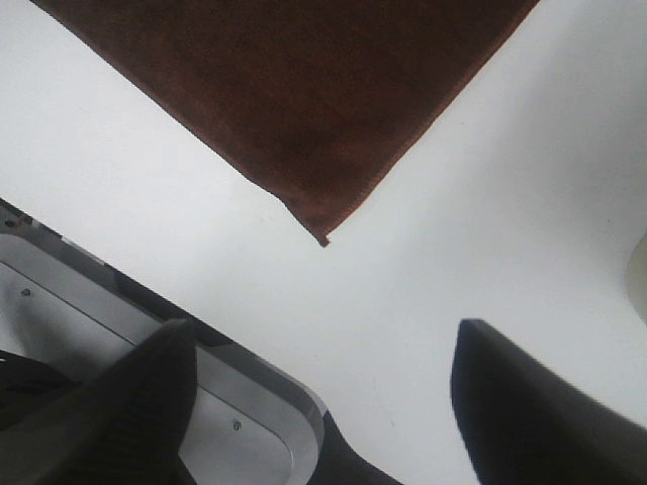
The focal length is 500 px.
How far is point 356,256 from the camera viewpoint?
0.316 m

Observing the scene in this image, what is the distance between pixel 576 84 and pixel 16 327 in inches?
27.05

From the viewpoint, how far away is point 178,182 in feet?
1.068

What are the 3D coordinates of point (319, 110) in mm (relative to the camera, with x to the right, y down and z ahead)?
(-2, -67, 296)

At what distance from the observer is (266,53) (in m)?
0.293

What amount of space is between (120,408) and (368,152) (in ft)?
0.777

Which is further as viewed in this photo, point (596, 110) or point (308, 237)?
point (308, 237)

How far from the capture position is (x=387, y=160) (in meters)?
0.297

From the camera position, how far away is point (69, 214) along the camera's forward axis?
0.346m

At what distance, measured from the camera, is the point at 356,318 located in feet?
1.069

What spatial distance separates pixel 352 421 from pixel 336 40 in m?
0.244

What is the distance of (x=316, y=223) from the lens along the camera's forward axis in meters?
0.313

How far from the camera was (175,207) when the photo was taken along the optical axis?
33.0cm

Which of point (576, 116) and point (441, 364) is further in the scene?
point (441, 364)

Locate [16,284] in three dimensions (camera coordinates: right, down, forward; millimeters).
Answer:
(-386, 75, 642)

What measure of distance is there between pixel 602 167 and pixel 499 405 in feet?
0.752

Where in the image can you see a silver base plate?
(153,323)
